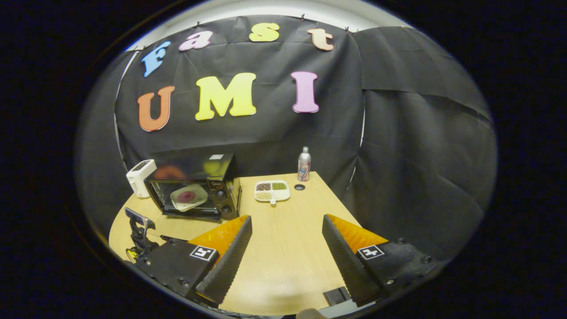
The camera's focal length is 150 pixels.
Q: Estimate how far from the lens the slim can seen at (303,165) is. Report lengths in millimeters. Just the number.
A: 683
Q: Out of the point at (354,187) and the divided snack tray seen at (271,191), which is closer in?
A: divided snack tray seen at (271,191)
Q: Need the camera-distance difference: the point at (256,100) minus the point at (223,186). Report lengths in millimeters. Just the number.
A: 275
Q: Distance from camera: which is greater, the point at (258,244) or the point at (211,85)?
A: point at (211,85)
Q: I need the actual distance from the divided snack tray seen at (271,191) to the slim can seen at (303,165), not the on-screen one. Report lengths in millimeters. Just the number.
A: 209
